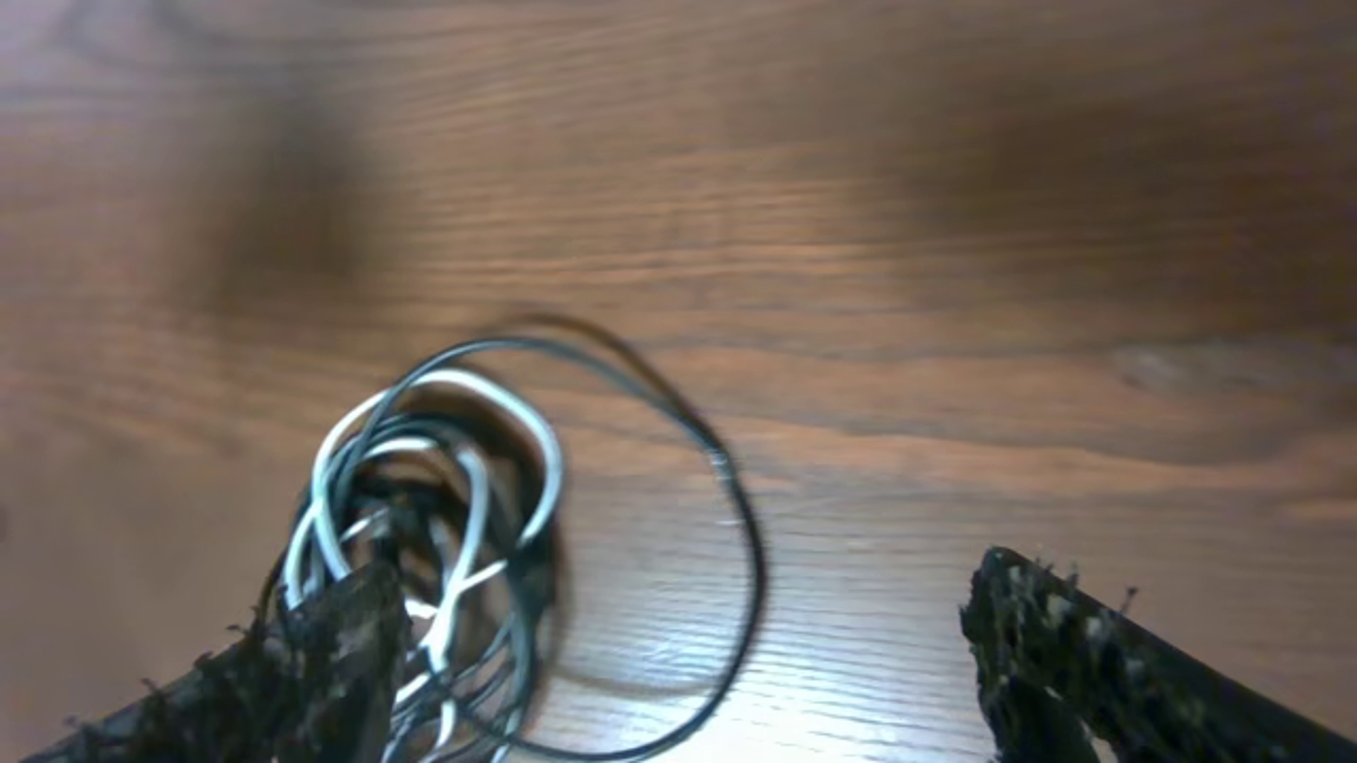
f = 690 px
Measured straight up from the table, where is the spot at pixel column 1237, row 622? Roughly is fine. 0 cm.
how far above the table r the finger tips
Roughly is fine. 16 cm.
